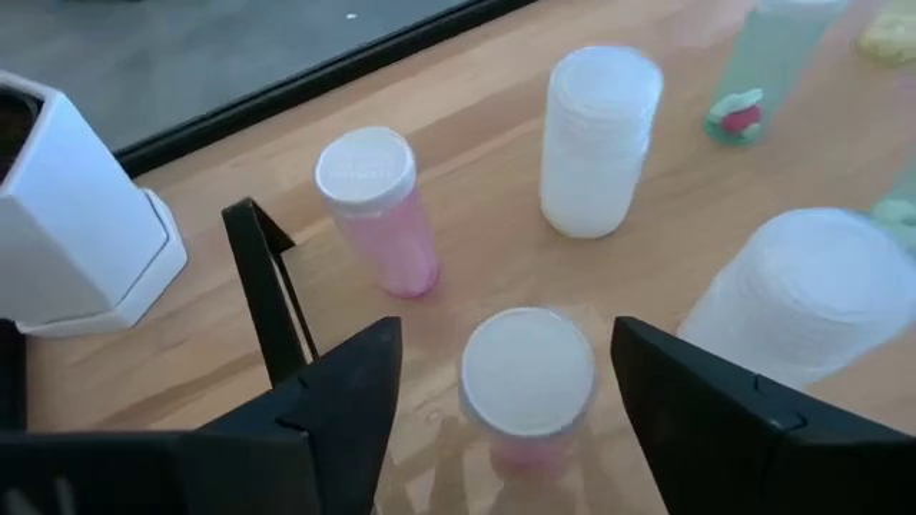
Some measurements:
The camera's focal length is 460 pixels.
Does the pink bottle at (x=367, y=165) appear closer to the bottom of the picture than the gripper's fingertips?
No.

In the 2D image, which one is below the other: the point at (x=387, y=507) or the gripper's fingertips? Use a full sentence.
In the 2D image, the point at (x=387, y=507) is below the gripper's fingertips.

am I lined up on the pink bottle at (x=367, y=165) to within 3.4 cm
No.

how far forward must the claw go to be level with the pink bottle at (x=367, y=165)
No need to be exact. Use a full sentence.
Counting only the direction the gripper points, the pink bottle at (x=367, y=165) is ahead of the jaw tips by 3 cm.

